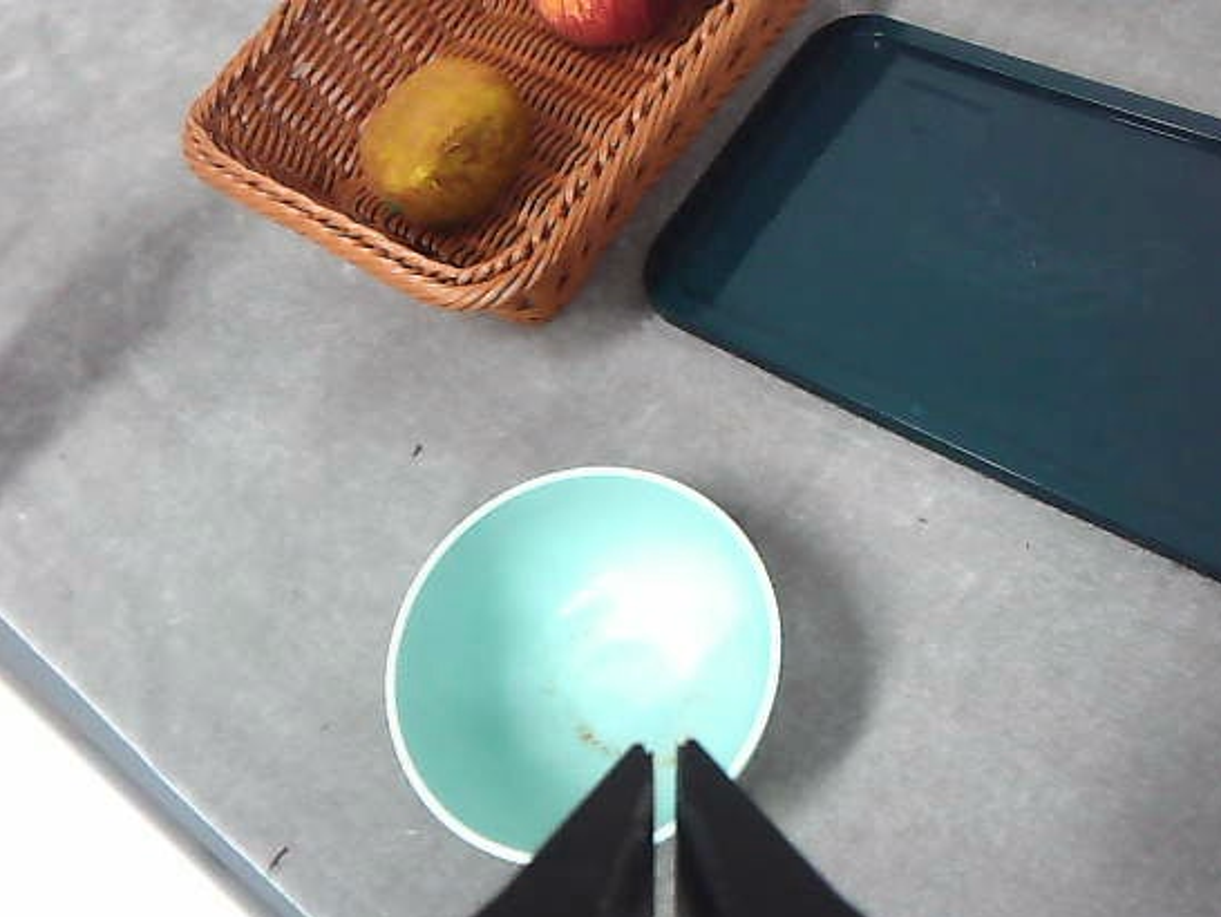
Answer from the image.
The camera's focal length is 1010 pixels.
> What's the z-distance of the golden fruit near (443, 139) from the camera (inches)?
15.4
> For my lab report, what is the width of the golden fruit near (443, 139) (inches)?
2.7
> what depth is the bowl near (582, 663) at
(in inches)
13.9
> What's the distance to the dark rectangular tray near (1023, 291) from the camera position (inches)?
14.3
